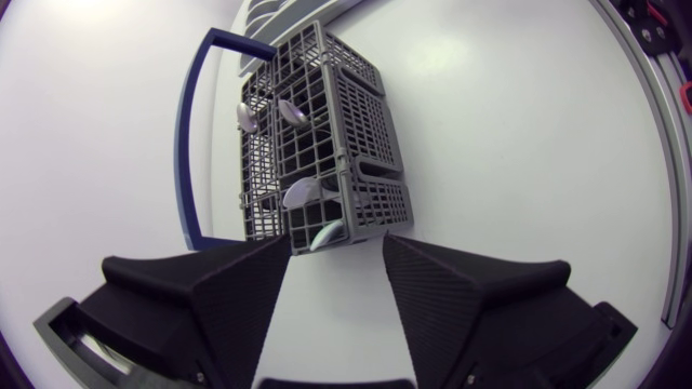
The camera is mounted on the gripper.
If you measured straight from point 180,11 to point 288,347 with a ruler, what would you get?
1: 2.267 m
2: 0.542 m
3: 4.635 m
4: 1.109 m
4
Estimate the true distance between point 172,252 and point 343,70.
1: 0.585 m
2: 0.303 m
1
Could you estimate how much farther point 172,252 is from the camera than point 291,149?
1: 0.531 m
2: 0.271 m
2
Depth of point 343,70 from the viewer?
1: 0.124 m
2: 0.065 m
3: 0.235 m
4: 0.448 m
3
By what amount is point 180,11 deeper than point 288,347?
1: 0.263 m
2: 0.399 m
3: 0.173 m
1
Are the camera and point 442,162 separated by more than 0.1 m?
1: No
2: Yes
2
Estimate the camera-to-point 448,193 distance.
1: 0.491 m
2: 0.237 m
2
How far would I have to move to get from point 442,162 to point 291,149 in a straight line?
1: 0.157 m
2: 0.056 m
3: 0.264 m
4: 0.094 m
1
